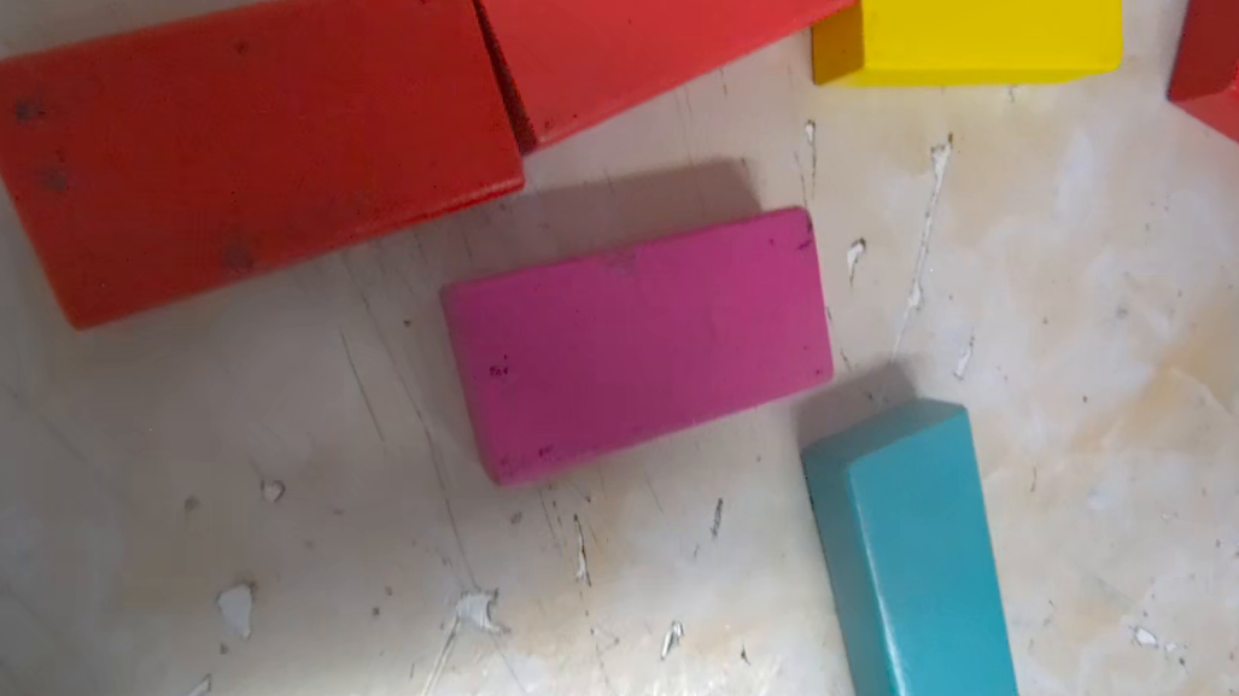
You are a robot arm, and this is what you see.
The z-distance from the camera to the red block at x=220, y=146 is 10.1 centimetres.
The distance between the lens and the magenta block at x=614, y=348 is 12.3 centimetres.
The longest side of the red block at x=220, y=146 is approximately 6.0 centimetres.
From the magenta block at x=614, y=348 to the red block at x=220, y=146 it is 5.7 centimetres.
